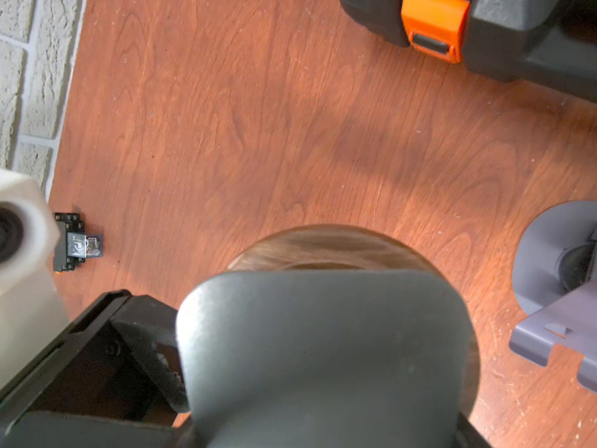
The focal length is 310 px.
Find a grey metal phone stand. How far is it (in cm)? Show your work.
Pixel: (325, 379)
Opposite edges: (188, 400), (458, 400)
Size in the image = 458 - 188 = 270 px
Real size ≈ 6.6 cm
Distance from the camera = focal length * real size / size in the image = 310 * 6.6 / 270 = 7.6 cm
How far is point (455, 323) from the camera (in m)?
0.069
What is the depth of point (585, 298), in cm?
13.9
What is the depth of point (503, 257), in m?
0.217
